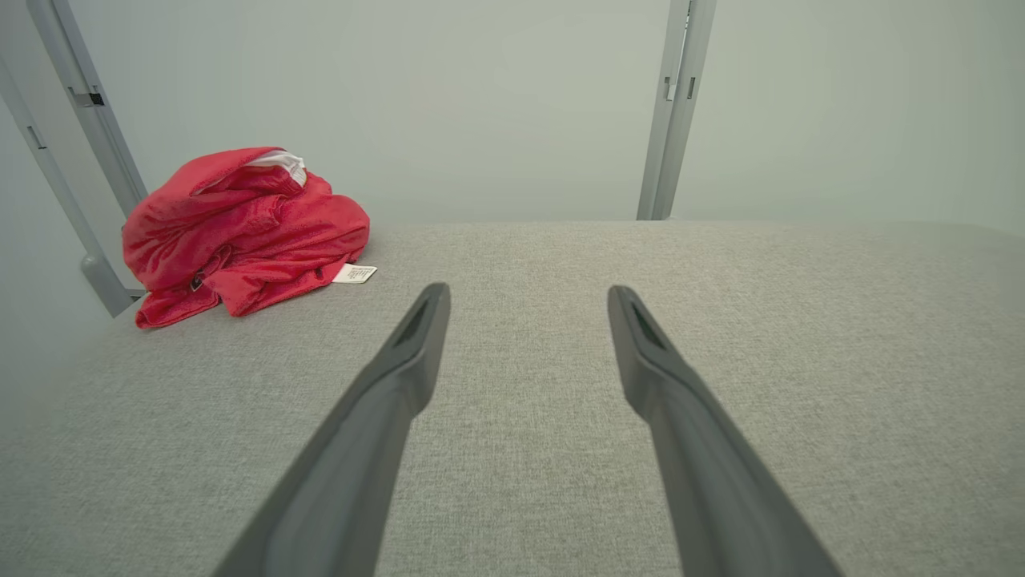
The span of the garment from edge to edge is 12.5 cm.
